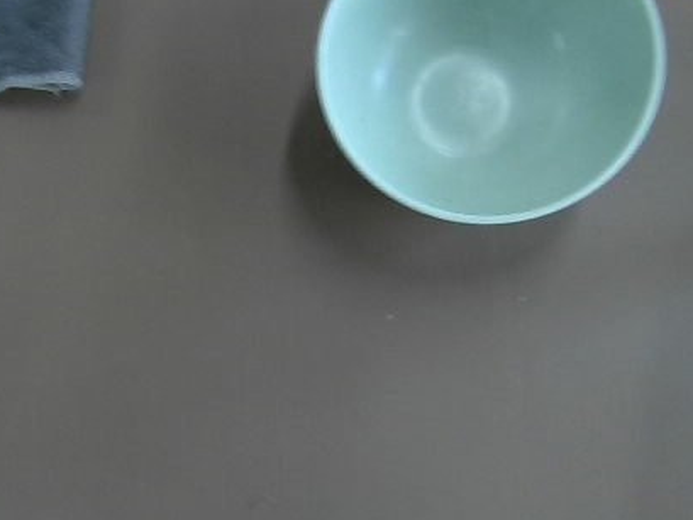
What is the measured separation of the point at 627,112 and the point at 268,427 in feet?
0.660

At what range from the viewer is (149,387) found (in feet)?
1.166

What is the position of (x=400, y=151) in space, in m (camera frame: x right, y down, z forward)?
(0.024, -0.049, 0.359)

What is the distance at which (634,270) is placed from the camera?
0.364 m

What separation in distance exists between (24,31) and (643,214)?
0.302 m

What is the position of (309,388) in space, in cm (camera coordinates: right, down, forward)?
(-1.7, 5.8, 35.6)

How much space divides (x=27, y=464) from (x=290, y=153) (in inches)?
7.44

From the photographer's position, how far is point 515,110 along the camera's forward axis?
1.195 ft

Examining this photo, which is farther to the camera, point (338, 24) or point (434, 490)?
point (434, 490)

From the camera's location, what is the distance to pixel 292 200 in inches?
14.45

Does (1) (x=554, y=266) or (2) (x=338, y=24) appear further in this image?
(1) (x=554, y=266)

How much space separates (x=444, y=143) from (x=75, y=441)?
218 mm

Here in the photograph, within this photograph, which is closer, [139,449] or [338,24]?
[338,24]

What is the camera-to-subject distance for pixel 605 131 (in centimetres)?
32.6

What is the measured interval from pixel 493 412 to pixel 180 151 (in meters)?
0.188

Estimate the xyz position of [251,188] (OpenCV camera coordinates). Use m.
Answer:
(-0.045, -0.034, 0.368)

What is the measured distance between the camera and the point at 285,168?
1.211 feet

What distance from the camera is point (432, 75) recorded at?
1.202ft

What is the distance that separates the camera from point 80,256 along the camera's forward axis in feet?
1.191

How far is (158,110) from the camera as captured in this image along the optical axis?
37.2cm

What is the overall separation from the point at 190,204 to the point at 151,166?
0.027 m
